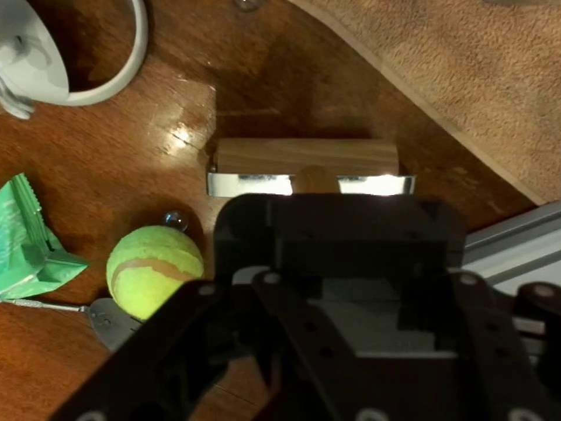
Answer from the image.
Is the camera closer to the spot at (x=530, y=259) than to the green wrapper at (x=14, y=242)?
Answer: No.
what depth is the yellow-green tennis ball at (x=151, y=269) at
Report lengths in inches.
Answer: 10.2in.
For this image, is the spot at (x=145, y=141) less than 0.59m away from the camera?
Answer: Yes.
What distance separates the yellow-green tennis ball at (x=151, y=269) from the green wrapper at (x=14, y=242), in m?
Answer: 0.088m.
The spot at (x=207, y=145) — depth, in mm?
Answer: 297mm.
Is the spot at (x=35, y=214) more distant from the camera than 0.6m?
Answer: No.
